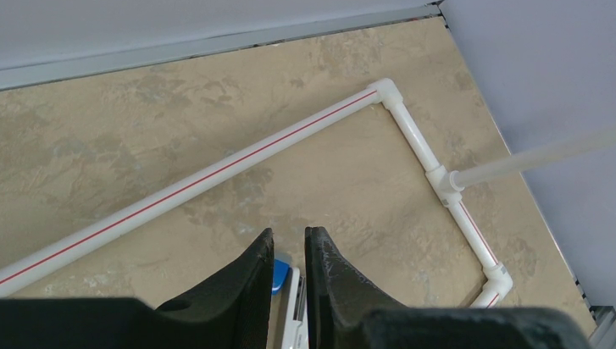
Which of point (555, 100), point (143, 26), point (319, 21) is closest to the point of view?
point (143, 26)

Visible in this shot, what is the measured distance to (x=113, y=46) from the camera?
1.479ft

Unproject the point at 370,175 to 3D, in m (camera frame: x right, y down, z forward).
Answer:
(0.097, 0.002, 0.565)

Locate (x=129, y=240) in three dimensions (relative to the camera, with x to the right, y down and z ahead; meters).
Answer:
(-0.197, 0.072, 0.403)

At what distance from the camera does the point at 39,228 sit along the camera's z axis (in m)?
0.371

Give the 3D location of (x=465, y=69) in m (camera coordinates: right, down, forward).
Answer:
(0.326, -0.217, 0.743)

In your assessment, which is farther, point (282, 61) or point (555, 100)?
point (555, 100)

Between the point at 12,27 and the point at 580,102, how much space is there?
842mm

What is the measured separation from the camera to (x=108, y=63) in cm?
44.7

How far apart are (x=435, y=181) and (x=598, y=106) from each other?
0.335 metres

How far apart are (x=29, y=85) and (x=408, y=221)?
526 mm

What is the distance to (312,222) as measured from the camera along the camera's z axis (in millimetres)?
502

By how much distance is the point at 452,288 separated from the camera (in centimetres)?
57.3

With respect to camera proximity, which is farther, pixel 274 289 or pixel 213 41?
pixel 213 41

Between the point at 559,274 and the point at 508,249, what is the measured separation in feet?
0.478

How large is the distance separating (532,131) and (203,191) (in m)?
0.667

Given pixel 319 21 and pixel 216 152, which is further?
pixel 319 21

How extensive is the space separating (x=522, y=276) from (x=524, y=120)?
12.51 inches

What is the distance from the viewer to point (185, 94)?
476 mm

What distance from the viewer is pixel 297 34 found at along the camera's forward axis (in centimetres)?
58.7

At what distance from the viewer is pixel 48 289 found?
35.9 centimetres

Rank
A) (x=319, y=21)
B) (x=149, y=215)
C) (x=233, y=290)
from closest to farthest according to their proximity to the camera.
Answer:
(x=233, y=290) < (x=149, y=215) < (x=319, y=21)

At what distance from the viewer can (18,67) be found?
40.7cm
